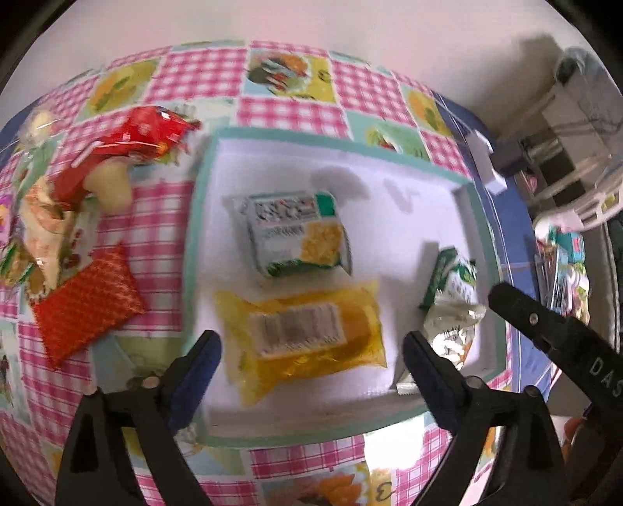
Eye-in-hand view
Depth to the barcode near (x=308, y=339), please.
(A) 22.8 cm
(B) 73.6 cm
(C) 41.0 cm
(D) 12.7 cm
(D) 12.7 cm
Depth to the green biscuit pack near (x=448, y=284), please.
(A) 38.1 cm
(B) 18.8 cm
(B) 18.8 cm
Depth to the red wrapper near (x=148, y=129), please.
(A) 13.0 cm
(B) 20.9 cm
(A) 13.0 cm
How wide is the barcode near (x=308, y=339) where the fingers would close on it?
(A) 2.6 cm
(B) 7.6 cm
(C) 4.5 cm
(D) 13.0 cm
(A) 2.6 cm
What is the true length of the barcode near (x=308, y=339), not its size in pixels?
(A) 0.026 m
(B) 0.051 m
(B) 0.051 m
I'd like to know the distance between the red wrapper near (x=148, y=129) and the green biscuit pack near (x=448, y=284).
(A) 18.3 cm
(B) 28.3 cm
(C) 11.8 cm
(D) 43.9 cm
(B) 28.3 cm
